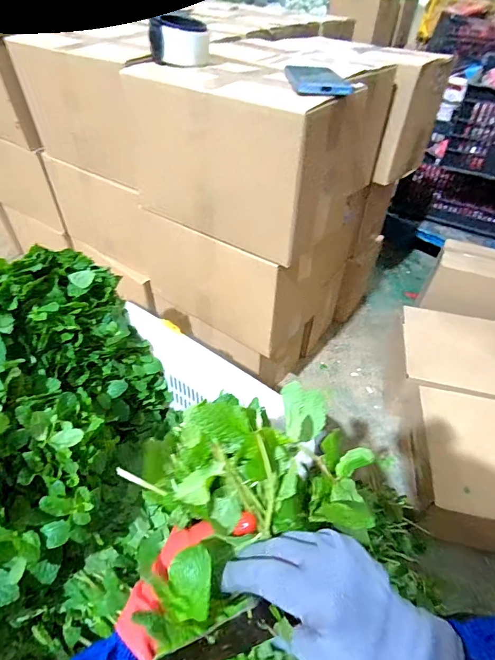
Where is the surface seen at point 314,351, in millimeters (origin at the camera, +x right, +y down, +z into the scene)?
(207, 67, 1180)

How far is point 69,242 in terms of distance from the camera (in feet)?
3.855

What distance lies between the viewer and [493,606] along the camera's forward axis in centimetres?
75.2

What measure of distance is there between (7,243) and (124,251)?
0.831m

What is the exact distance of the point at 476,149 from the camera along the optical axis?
4.200ft

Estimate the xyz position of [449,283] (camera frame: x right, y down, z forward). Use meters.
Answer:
(0.596, -0.138, 1.137)

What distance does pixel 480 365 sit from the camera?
96.9 centimetres

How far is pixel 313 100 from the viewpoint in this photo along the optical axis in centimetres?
51.1

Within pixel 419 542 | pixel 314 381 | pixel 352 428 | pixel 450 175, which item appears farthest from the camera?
pixel 450 175

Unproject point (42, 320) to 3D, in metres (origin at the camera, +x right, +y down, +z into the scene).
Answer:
(-0.316, -0.014, 0.591)

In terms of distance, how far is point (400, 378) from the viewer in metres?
0.925

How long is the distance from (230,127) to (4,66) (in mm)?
672

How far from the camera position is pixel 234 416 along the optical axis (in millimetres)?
301

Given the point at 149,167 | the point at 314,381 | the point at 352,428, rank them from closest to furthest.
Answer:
the point at 149,167
the point at 352,428
the point at 314,381

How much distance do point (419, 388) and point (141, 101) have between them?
0.806m

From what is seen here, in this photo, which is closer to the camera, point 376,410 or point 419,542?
point 419,542

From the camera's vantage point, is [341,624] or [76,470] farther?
[76,470]

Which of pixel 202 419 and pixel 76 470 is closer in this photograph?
pixel 202 419

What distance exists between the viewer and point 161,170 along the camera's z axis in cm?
69.9

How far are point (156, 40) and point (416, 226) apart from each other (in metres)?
1.263

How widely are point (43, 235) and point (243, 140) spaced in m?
0.923

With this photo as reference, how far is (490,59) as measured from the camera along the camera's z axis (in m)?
1.725

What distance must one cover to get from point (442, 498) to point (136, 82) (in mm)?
898
